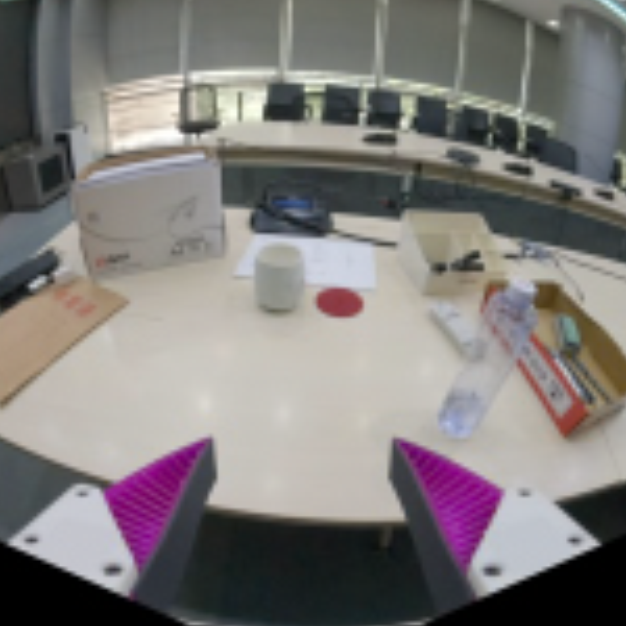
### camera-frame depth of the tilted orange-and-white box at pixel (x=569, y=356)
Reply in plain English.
Looking through the camera, the tilted orange-and-white box at pixel (x=569, y=356) is about 23.1 in away.

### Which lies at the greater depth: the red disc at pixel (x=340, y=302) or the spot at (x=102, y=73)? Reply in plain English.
Out of the red disc at pixel (x=340, y=302) and the spot at (x=102, y=73), the one further from the camera is the spot at (x=102, y=73).

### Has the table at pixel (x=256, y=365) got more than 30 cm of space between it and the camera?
yes

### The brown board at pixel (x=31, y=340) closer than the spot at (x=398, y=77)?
yes

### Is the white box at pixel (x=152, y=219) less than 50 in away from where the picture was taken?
yes

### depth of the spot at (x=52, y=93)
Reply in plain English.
The spot at (x=52, y=93) appears at a camera distance of 117.2 in.

